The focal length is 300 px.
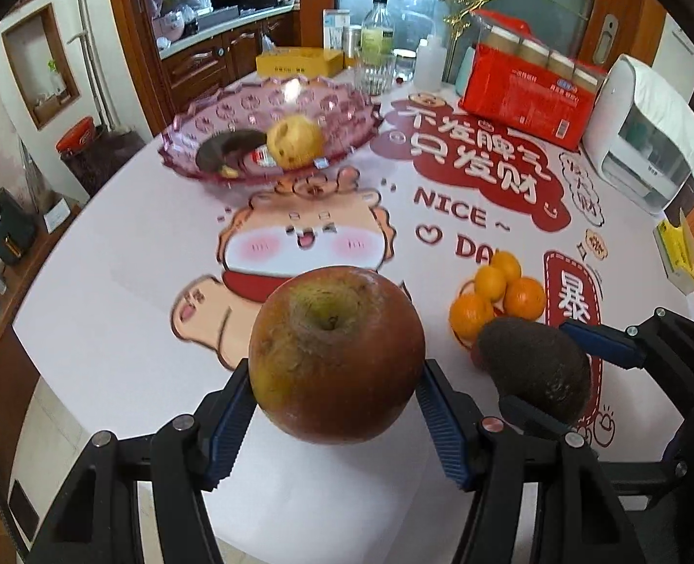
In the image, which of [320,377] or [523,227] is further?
[523,227]

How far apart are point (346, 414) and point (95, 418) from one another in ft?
0.885

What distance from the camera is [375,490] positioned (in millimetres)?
182

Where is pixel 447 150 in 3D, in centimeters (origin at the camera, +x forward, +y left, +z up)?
(40.3, -15.3, 19.8)

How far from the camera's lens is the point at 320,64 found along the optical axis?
19.97 inches

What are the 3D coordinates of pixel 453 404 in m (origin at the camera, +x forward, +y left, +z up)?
(0.088, -0.035, -0.040)

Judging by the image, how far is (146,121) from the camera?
973mm

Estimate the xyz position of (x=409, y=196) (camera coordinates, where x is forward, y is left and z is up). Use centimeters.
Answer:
(33.9, -7.4, 10.0)

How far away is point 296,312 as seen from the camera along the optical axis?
0.315 ft

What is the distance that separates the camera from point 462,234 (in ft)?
1.027

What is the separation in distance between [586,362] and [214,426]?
174 millimetres

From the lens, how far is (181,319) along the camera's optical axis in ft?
0.801

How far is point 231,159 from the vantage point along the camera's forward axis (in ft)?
1.137

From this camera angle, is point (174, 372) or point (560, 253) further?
point (560, 253)

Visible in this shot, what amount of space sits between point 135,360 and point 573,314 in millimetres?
456

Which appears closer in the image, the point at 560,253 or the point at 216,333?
the point at 216,333

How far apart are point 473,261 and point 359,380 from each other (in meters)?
0.252

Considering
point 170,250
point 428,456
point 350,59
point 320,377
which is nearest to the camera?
point 320,377

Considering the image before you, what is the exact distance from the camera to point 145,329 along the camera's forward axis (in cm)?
23.6

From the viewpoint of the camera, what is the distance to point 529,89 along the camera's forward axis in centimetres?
39.3

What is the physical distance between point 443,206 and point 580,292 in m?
0.205

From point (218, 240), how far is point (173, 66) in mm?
1301

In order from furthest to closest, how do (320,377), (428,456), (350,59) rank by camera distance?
1. (350,59)
2. (428,456)
3. (320,377)
